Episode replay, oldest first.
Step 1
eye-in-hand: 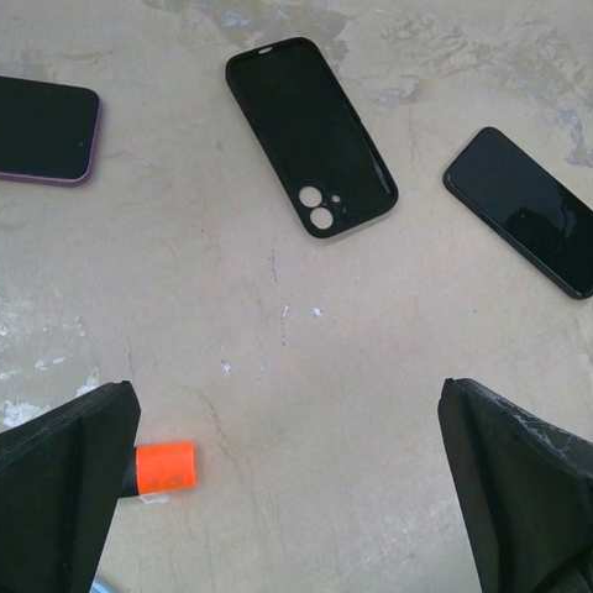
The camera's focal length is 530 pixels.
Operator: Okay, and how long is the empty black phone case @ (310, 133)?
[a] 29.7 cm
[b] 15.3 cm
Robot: b
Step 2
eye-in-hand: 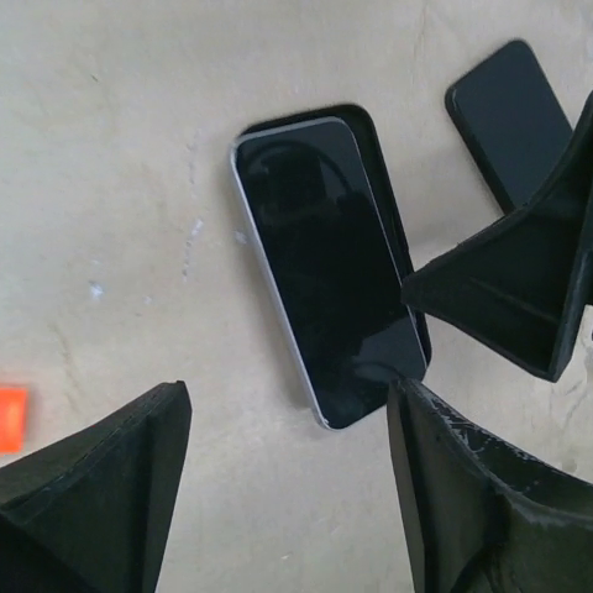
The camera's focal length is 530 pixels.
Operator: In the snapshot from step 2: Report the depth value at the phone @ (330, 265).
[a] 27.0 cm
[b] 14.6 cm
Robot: a
